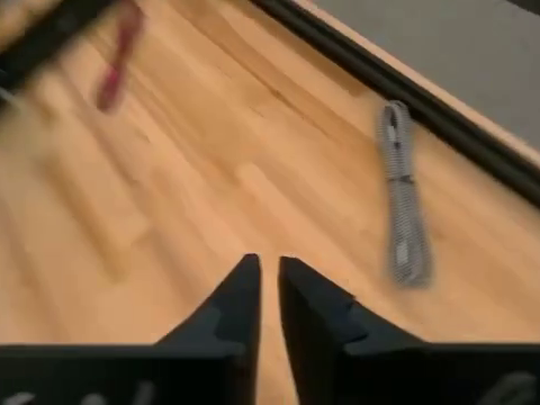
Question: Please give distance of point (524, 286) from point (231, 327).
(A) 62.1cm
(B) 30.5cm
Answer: B

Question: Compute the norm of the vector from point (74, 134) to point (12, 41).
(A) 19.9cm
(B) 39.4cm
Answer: A

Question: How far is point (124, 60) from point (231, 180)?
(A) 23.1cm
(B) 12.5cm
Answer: A

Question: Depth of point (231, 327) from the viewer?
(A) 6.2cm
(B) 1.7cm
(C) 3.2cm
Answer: A

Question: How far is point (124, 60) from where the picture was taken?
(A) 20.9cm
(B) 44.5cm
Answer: B

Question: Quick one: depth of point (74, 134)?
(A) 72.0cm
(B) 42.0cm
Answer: B

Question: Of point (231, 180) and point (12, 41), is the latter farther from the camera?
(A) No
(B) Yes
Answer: B

